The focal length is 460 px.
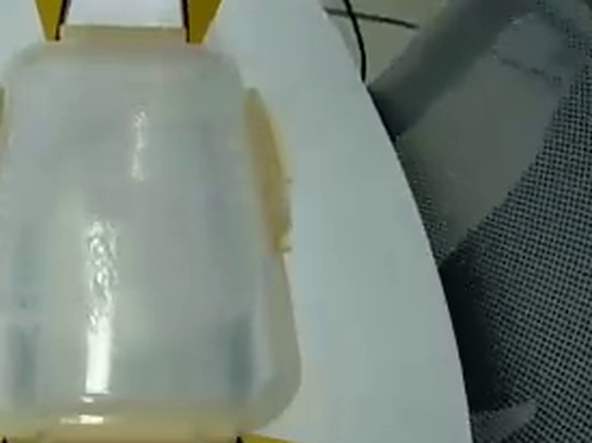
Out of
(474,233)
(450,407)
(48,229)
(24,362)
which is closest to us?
(24,362)

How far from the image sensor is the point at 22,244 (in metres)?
0.167

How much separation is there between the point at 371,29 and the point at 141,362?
2.223m

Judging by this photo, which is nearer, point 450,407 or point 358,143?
point 450,407

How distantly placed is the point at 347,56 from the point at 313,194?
0.174 metres

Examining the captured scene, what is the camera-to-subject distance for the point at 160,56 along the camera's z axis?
8.39 inches

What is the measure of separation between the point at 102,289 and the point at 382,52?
2.041m

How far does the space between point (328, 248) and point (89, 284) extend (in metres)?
0.137

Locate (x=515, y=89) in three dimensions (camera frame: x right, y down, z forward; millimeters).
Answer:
(164, -89, 290)

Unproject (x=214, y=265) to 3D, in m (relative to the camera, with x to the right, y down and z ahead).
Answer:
(-0.036, 0.019, 0.197)

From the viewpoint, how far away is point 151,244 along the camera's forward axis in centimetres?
19.1

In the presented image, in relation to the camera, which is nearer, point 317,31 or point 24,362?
point 24,362

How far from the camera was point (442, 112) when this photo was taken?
0.339 m

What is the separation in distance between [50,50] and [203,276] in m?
0.133

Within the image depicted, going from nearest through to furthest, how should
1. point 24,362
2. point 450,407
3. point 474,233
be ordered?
point 24,362
point 450,407
point 474,233

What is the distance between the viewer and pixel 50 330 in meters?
0.160

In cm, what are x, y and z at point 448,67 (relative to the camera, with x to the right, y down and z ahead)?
(12.7, -11.5, 32.9)

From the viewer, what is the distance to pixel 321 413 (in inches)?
8.12

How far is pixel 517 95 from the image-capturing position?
28.9 cm

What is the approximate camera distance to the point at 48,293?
16.5 centimetres

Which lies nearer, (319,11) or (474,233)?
(474,233)

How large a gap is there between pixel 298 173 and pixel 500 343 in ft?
0.568

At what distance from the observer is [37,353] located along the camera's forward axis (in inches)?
6.04
